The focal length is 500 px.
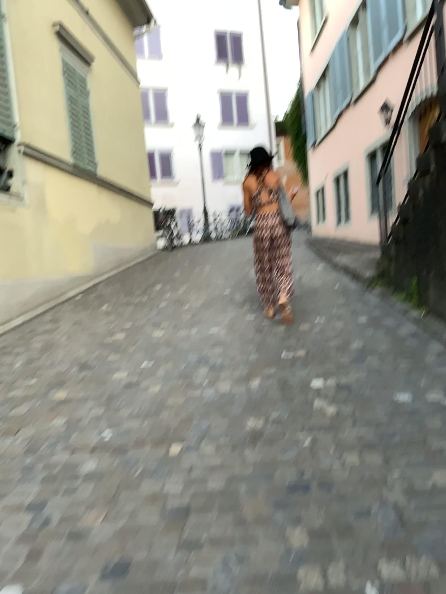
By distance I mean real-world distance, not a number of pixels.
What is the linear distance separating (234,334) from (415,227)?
1.94 m

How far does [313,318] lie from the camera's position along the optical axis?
4559 mm

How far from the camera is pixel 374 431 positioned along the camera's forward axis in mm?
2605

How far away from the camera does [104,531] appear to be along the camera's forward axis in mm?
1926

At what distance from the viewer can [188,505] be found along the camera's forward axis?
2066 mm

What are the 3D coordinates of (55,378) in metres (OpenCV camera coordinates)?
(-1.21, 0.64, 3.62)

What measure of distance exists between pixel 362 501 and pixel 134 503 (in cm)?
95

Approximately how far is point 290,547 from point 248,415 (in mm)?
1088

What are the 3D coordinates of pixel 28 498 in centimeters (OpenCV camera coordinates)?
(-85, 91, 217)

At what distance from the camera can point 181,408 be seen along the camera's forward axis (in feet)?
9.84

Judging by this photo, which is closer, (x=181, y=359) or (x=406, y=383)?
(x=406, y=383)

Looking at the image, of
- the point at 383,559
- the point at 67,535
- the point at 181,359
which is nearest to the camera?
the point at 383,559

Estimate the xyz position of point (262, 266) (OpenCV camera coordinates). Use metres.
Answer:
(0.39, -0.23, 4.82)

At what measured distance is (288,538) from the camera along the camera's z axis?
1.85 m

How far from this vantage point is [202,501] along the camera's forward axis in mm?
2094

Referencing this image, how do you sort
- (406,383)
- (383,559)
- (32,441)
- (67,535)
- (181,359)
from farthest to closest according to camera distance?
(181,359) → (406,383) → (32,441) → (67,535) → (383,559)

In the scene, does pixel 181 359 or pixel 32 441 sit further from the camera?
pixel 181 359

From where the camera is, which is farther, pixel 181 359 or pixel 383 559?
pixel 181 359

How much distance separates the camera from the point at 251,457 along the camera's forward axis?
2.43 m

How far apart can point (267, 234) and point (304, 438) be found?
101 inches

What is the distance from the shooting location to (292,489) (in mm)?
2148

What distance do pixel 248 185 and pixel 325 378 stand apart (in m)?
2.17

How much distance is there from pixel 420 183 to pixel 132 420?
128 inches
